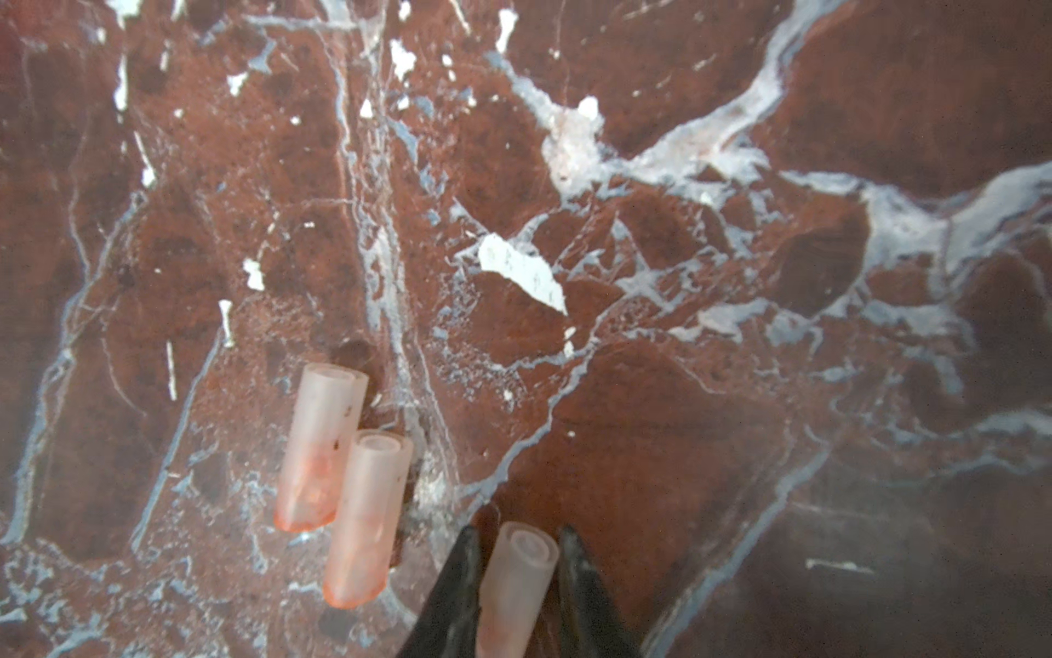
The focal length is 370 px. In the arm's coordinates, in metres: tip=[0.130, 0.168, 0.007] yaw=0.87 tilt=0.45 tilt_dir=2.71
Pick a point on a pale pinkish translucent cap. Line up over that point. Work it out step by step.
Pale pinkish translucent cap: at (330, 396)
Where the gripper would land: (508, 543)
Error right in the image ≈ -0.044 m
Error up in the image ≈ 0.036 m
Image right, in the arm's axes = (cos(yaw), sin(yaw)) = (cos(0.87), sin(0.87)) = (0.645, 0.764)
Image up, in the arm's axes = (-sin(yaw), cos(yaw)) = (-0.764, 0.645)
Move = error right × image right + error up × image up = -0.044 × (0.645, 0.764) + 0.036 × (-0.764, 0.645) = (-0.056, -0.010) m
Goal = tip + move = (0.130, 0.168) + (-0.056, -0.010) = (0.074, 0.158) m
Distance to move = √((-0.056)² + (-0.010)²) = 0.057 m
Lined up already (within 0.02 m)? 0.057 ≥ 0.02, so no
